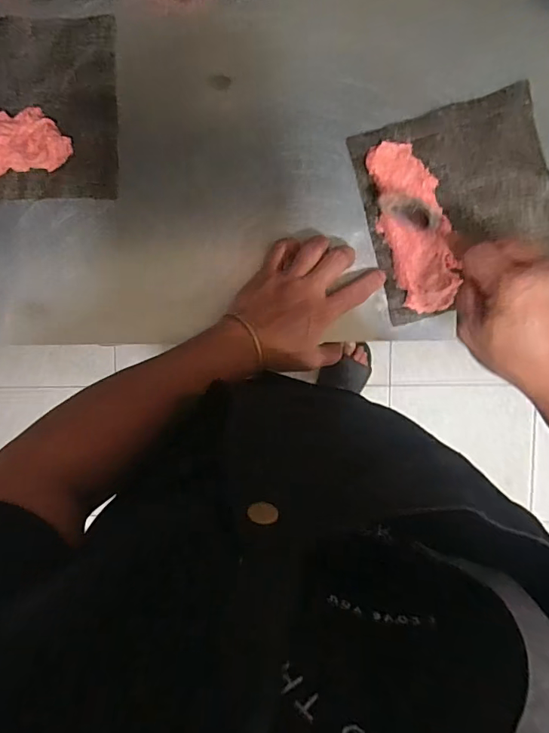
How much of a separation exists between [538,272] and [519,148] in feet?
0.711

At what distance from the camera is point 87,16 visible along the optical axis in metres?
0.432

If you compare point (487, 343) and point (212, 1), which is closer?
point (487, 343)

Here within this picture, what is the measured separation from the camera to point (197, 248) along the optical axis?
47.3cm

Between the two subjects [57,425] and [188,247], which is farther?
[188,247]

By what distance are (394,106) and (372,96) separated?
0.96 inches

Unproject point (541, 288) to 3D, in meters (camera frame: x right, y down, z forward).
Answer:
(0.184, -0.057, 0.357)

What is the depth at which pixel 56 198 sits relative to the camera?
1.501 feet

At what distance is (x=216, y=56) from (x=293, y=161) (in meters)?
0.133

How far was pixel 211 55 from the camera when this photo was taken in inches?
17.87

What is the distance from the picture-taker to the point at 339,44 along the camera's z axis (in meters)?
0.469

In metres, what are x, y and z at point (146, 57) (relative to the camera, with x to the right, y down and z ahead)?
(-0.134, -0.321, 0.446)

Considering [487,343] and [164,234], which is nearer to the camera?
[487,343]

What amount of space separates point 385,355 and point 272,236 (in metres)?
0.892

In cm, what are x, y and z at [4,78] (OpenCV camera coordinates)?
(-28.2, -30.2, 42.7)

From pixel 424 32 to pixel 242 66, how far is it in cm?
18.3

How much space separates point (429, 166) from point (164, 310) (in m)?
0.311

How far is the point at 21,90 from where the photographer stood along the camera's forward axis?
43.4cm

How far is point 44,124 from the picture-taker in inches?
16.87

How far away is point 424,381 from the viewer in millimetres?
1374

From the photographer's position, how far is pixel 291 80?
18.54 inches
